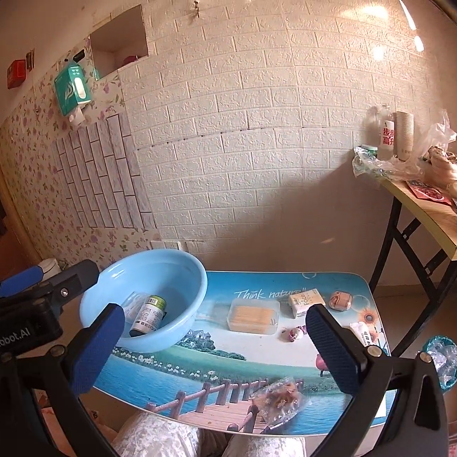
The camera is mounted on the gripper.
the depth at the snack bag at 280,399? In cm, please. about 23.6 centimetres
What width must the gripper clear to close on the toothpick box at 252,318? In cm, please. about 9.9 centimetres
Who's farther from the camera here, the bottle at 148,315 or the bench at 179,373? the bottle
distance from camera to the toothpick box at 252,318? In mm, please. about 378 millimetres
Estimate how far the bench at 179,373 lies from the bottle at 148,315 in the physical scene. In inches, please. about 4.8 inches
